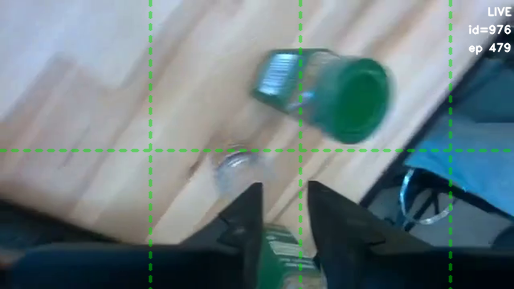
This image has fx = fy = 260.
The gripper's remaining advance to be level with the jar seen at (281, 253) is 9.2 centimetres.
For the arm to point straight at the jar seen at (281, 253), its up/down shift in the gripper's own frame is 11.7 centimetres down.
